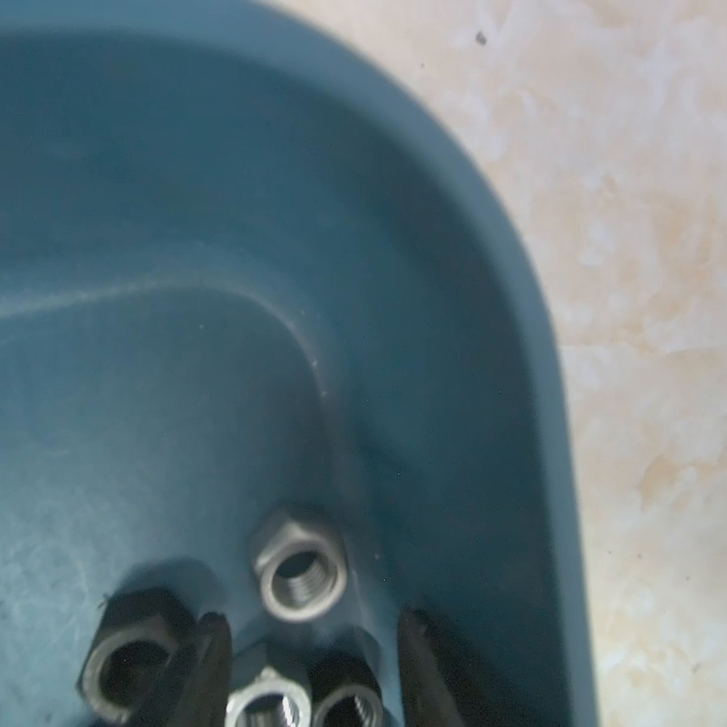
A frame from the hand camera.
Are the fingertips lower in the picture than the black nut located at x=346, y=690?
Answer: No.
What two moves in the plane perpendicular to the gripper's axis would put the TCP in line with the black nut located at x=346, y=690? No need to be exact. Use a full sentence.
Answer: Aligning the claw with the black nut located at x=346, y=690 in the gripper frame takes 0.01m to the right and 0.04m down.
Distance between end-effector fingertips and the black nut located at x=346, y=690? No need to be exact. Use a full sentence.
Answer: From the fingertips, the distance to the black nut located at x=346, y=690 comes to 0.04m.
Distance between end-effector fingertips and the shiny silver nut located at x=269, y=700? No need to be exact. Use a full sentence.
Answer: From the fingertips, the distance to the shiny silver nut located at x=269, y=700 comes to 0.04m.
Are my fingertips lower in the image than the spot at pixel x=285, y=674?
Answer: No.
